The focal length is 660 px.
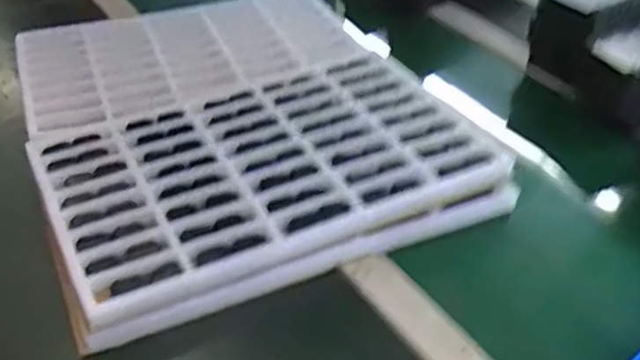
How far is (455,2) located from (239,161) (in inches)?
22.02

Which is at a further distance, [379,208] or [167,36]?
[167,36]

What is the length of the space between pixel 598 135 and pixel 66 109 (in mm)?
604

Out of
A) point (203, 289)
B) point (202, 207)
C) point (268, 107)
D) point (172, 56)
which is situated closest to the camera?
point (203, 289)

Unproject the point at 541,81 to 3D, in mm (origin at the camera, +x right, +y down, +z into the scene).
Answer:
(275, -122, 853)

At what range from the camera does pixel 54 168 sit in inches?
24.84

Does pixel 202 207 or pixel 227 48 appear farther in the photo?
pixel 227 48

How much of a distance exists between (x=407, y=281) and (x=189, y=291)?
0.608 ft

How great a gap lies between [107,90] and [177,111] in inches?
4.26

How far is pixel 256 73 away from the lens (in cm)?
80.3

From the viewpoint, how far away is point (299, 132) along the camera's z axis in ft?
2.235

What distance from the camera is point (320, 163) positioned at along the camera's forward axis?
63.9cm

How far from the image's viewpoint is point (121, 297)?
0.505m

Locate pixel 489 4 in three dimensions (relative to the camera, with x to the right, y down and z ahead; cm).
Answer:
(26.1, -27.1, 106.9)

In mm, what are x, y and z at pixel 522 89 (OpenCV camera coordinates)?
(256, -114, 870)

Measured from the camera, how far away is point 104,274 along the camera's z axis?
52.3cm

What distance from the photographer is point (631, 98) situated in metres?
0.734

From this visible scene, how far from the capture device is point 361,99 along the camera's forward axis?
2.422 feet

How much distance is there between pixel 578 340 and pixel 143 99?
51.5cm

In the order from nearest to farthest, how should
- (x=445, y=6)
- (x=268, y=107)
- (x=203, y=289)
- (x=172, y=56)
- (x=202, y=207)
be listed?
1. (x=203, y=289)
2. (x=202, y=207)
3. (x=268, y=107)
4. (x=172, y=56)
5. (x=445, y=6)

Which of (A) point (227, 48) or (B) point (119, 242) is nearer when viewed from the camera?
(B) point (119, 242)

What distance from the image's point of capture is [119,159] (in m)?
0.642

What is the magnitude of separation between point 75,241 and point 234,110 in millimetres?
241
